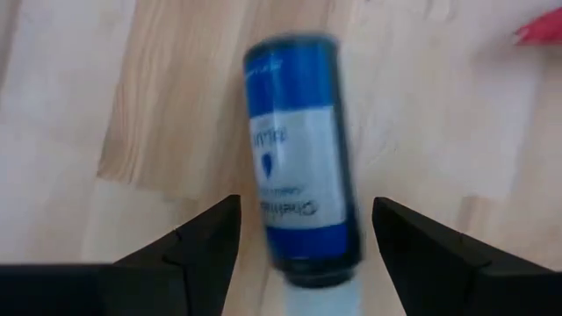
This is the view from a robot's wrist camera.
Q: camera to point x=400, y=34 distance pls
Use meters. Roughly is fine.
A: about 0.12 meters
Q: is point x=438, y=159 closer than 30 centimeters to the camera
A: yes
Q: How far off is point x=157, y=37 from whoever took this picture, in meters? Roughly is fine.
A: about 0.12 meters
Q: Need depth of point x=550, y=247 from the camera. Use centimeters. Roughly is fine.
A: about 13 centimeters
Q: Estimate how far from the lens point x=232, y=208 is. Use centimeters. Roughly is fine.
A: about 9 centimeters
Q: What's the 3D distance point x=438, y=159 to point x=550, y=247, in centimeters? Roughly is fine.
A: about 6 centimeters
